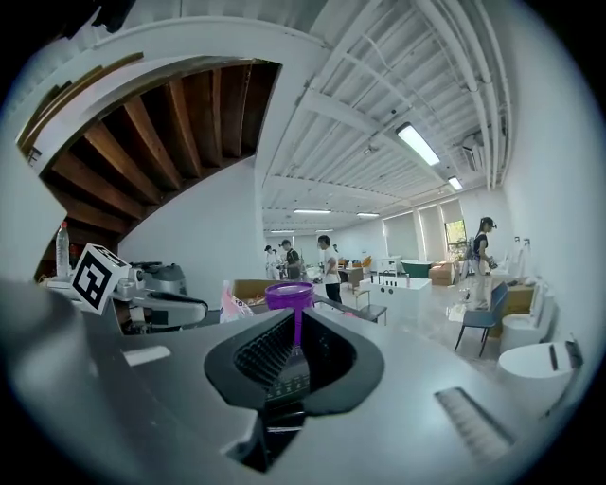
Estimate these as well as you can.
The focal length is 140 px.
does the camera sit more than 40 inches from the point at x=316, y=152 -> Yes.
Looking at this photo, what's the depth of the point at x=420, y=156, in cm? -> 163.0 centimetres from the camera.
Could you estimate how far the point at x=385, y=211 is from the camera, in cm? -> 452.6 centimetres, roughly.
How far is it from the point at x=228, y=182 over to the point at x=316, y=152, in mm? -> Looks like 1304 millimetres.
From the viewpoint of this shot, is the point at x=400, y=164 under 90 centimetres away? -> No.
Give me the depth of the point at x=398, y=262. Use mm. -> It's roughly 4451 millimetres from the lens.
